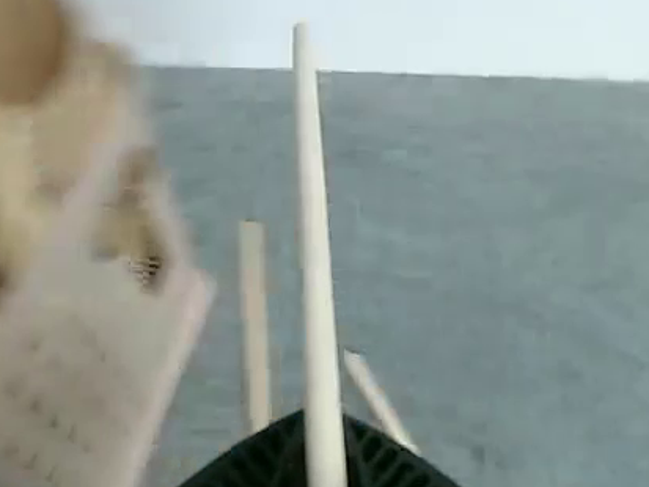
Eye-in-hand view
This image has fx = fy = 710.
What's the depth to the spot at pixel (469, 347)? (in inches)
Estimated at 13.8 inches.
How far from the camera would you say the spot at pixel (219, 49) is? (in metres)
Roughly 0.453 metres from the viewpoint.
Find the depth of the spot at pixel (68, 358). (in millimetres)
Its depth is about 256 millimetres.
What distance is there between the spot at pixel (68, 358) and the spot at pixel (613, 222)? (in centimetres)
That's roughly 28.6 centimetres.
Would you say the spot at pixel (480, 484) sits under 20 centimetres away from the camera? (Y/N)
N
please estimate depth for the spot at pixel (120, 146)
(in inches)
10.2 inches or so.
